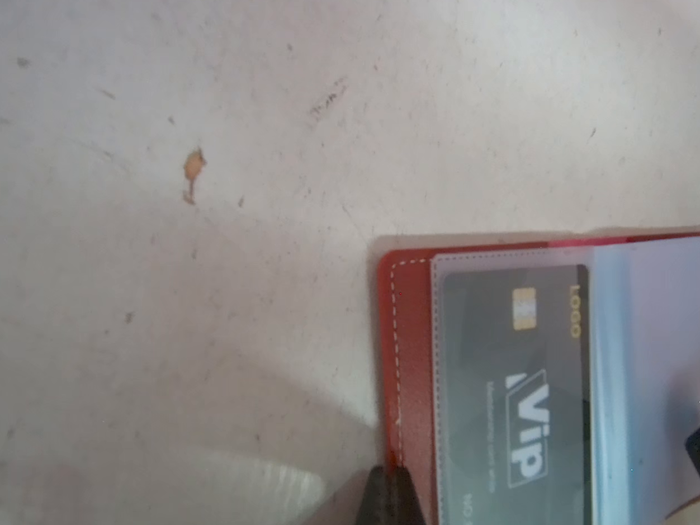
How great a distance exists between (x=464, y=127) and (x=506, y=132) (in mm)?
15

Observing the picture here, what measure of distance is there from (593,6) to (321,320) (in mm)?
133

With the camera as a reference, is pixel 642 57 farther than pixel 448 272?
Yes

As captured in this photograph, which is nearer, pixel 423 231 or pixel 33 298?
pixel 33 298

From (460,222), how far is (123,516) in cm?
9.8

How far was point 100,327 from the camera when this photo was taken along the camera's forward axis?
0.076 metres

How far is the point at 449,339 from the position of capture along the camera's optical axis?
0.319 ft

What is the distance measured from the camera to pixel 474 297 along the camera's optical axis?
9.9cm

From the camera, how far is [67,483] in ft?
0.241

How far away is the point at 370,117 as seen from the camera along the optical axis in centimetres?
9.4

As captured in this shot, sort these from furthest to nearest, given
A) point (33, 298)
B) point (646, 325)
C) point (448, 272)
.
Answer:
point (646, 325) > point (448, 272) > point (33, 298)

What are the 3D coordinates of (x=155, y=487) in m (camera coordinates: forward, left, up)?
(0.078, 0.039, -0.043)

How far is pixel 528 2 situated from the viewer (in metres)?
0.112

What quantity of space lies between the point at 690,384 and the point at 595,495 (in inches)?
2.34

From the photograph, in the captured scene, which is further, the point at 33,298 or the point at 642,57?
the point at 642,57

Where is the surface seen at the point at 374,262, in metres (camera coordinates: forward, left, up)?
(0.095, -0.007, 0.000)

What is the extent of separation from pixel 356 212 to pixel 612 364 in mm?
98

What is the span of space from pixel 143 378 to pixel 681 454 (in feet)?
0.586

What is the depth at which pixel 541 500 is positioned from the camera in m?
0.106

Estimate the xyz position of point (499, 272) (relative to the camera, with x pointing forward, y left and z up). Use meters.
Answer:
(0.102, -0.042, -0.003)

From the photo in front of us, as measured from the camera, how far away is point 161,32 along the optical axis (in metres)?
0.080

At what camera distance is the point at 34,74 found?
73 millimetres

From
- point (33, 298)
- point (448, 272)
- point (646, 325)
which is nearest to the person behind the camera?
point (33, 298)
